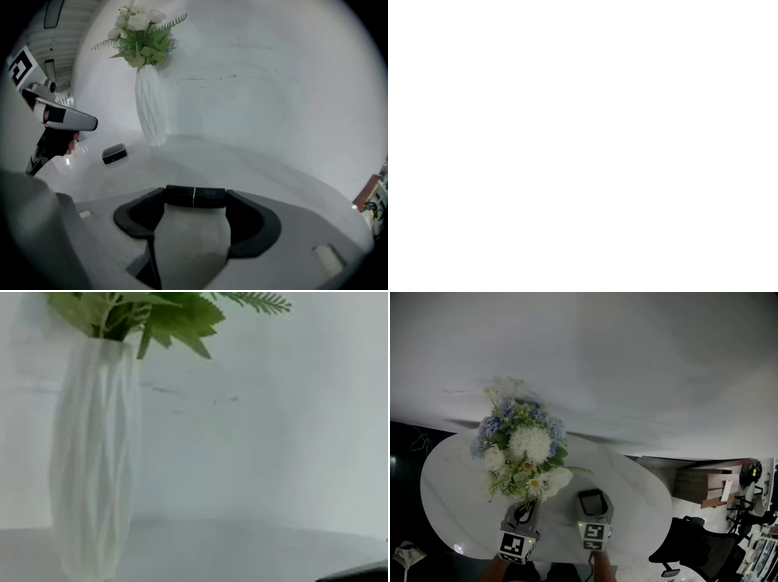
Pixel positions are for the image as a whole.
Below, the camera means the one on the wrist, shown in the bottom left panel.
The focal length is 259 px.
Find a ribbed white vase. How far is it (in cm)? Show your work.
Pixel: (93, 468)
Opposite edges: (51, 457), (137, 466)
Apparent size = √((137 − 51)² + (466 − 457)²) = 86 px
Physical size ≈ 6.4 cm
Distance from the camera = focal length × physical size / apparent size = 259 × 6.4 / 86 = 19.3 cm
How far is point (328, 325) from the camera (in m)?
0.380
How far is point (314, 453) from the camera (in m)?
0.479
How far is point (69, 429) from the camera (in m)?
0.171
